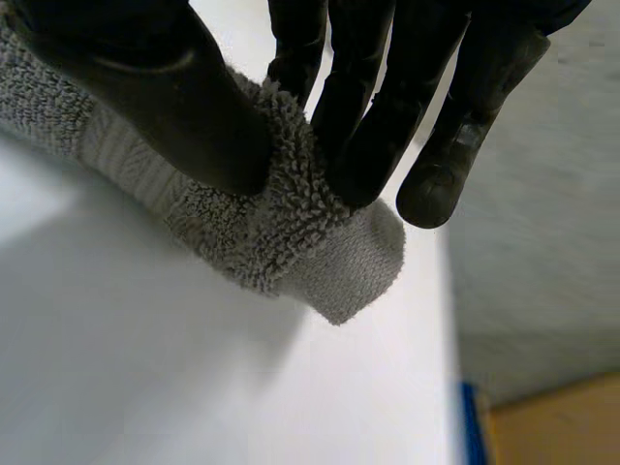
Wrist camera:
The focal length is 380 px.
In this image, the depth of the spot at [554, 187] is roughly sixty centimetres.
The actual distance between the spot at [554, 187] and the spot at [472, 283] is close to twenty-three centimetres.
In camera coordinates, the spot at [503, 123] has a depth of fifty-six centimetres.
